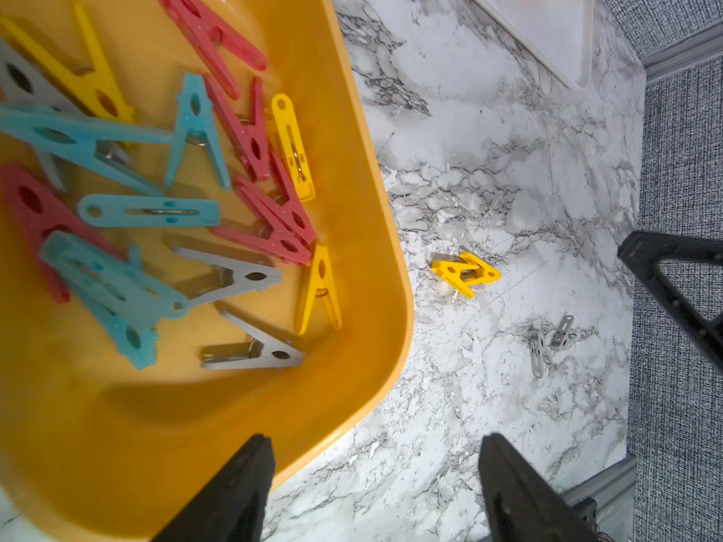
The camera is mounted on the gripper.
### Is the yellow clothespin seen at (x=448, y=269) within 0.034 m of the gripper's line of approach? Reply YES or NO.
NO

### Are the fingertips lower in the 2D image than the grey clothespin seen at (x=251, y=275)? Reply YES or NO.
YES.

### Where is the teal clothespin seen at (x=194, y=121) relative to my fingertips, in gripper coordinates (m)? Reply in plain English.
Measured from the fingertips in the gripper frame, the teal clothespin seen at (x=194, y=121) lies 0.088 m left, 0.084 m up and 0.106 m forward.

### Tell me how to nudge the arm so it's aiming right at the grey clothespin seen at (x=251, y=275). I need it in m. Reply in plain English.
Move 0.067 m left and 0.010 m up to align with the grey clothespin seen at (x=251, y=275).

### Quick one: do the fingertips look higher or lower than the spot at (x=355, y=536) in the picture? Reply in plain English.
In the picture, the fingertips appear higher than the spot at (x=355, y=536).

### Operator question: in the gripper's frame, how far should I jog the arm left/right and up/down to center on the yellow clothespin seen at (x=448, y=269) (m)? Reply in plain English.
To line the gripper up with the yellow clothespin seen at (x=448, y=269) in its own frame, it should move 0.070 m right and 0.030 m down.

